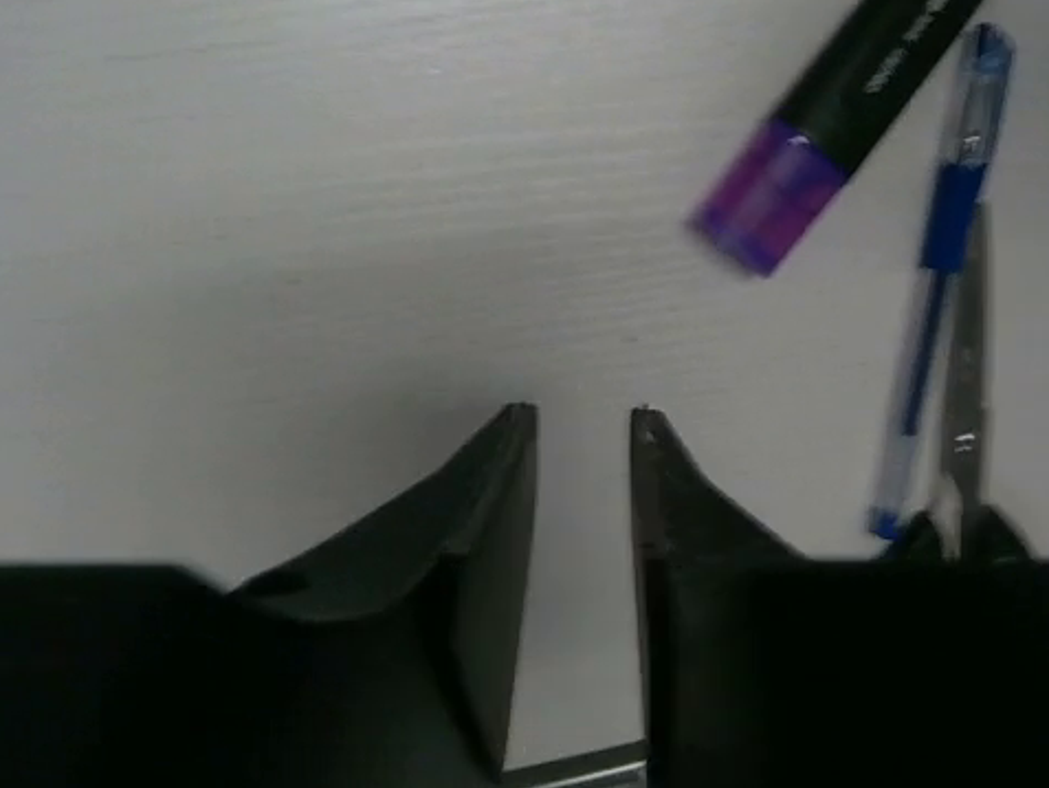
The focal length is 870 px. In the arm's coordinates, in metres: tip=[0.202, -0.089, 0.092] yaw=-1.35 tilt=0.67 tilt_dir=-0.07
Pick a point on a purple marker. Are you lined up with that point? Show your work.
Purple marker: pixel (841, 106)
Going straight down, the gripper lands at: (526, 318)
Gap right in the picture ~ 0.077 m
Gap up in the picture ~ 0.054 m
Picture right, in the arm's axes = (cos(yaw), sin(yaw)) = (cos(-1.35), sin(-1.35)) = (0.219, -0.976)
Picture up, in the arm's axes = (-sin(yaw), cos(yaw)) = (0.976, 0.219)
Move = gap right * picture right + gap up * picture up = 0.077 * (0.219, -0.976) + 0.054 * (0.976, 0.219) = (0.070, -0.063) m
Goal = tip + move = (0.202, -0.089) + (0.070, -0.063) = (0.272, -0.152) m
Length of the move = sqrt(0.070**2 + (-0.063)**2) = 0.094 m
Lined up (within 0.02 m)? 0.094 >= 0.02, so no
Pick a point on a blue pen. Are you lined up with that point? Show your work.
Blue pen: pixel (988, 51)
Going straight down, the gripper lands at: (526, 318)
Gap right in the picture ~ 0.122 m
Gap up in the picture ~ 0.068 m
Picture right, in the arm's axes = (cos(yaw), sin(yaw)) = (cos(-1.35), sin(-1.35)) = (0.219, -0.976)
Picture up, in the arm's axes = (-sin(yaw), cos(yaw)) = (0.976, 0.219)
Move = gap right * picture right + gap up * picture up = 0.122 * (0.219, -0.976) + 0.068 * (0.976, 0.219) = (0.093, -0.104) m
Goal = tip + move = (0.202, -0.089) + (0.093, -0.104) = (0.295, -0.193) m
Length of the move = sqrt(0.093**2 + (-0.104)**2) = 0.140 m
Lined up (within 0.02 m)? 0.140 >= 0.02, so no
